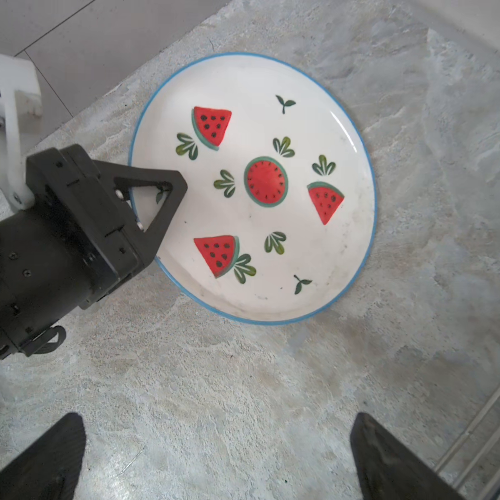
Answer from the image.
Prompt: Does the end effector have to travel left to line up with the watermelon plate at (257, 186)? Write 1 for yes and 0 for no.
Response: 0

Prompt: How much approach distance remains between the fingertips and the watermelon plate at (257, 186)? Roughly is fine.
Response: About 18 centimetres

